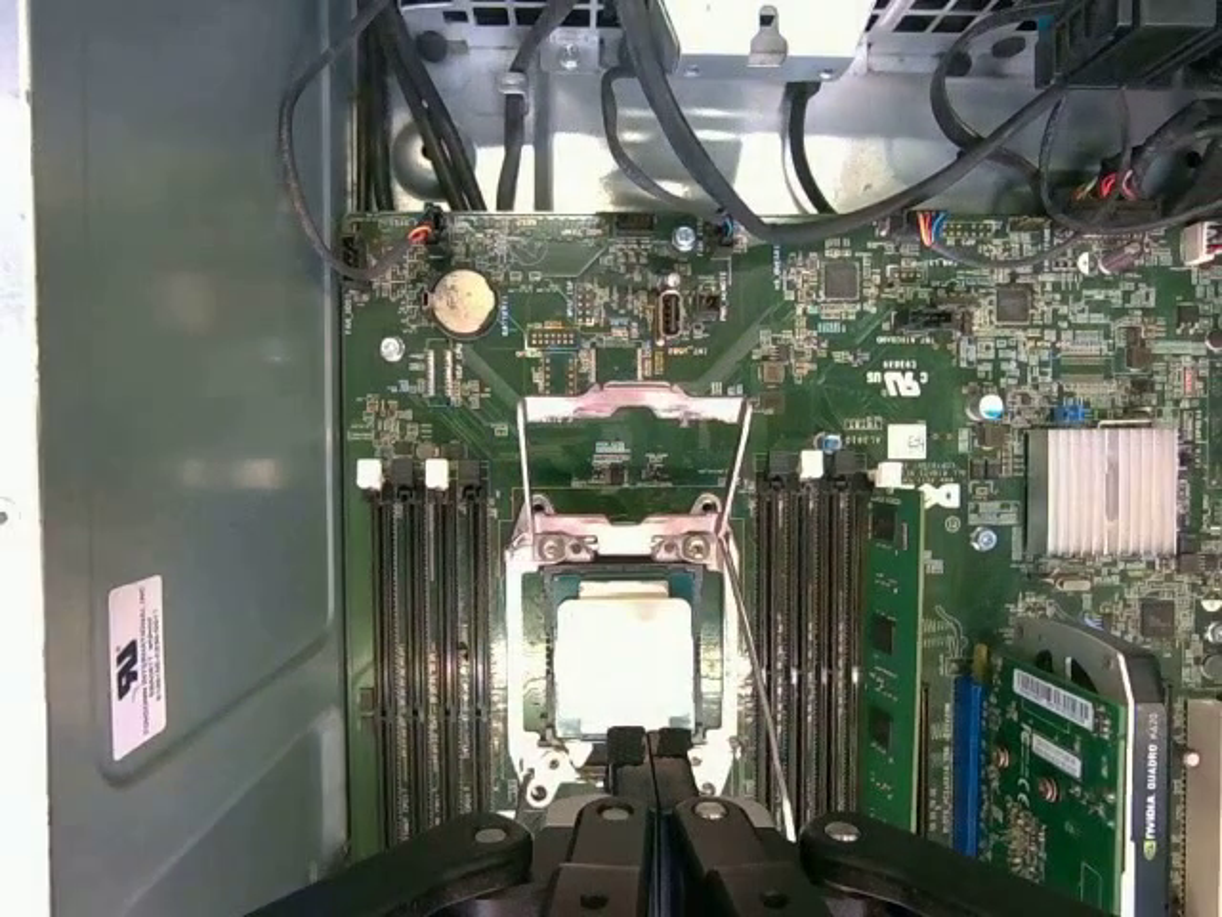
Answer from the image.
To blur out the finned heatsink for privacy, which half of the image should I blur, right or left?
Answer: right
Ignoring the half of the frame that the finned heatsink is in, which half remains to look at, left or right?
Answer: left
